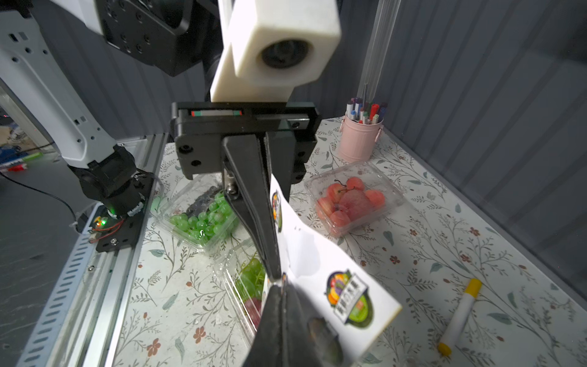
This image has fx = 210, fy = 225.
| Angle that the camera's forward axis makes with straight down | 46 degrees |
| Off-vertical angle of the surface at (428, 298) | 90 degrees |
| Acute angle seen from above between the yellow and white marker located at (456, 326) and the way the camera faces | 47 degrees |
